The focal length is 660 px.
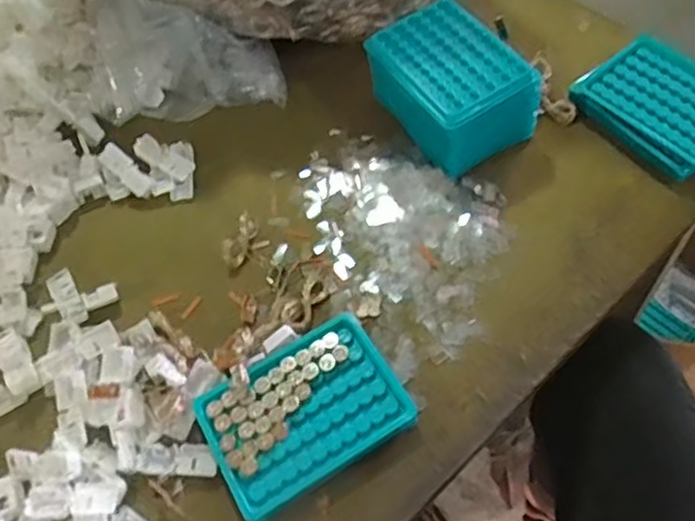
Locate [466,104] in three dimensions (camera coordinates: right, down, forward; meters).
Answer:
(0.094, -0.123, 0.512)

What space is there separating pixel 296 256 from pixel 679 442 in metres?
0.332

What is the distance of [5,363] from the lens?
49.0 cm

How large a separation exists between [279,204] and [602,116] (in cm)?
29.3

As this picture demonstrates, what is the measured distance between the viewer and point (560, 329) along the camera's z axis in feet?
1.597

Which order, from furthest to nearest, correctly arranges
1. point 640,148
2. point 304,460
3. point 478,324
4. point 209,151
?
point 209,151, point 640,148, point 478,324, point 304,460

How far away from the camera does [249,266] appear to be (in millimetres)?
536

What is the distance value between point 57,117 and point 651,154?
0.527m

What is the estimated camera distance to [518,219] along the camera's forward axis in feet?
1.772

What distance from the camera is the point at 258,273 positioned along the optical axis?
1.745ft

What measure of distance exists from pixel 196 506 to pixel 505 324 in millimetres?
250

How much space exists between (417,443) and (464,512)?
35.1 centimetres

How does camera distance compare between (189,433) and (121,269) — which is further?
(121,269)

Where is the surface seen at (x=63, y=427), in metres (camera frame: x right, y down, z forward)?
(-0.195, 0.115, 0.469)

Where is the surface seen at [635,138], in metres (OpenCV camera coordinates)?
(0.245, -0.103, 0.547)

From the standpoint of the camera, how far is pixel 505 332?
0.490m

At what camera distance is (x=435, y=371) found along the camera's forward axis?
48.0 cm

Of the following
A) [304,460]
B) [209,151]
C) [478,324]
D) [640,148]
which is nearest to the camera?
[304,460]

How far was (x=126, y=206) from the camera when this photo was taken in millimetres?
590

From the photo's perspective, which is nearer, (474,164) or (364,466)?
(364,466)

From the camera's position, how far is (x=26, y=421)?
19.54 inches

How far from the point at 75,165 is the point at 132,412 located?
254 mm

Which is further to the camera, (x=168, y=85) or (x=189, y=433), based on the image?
(x=168, y=85)
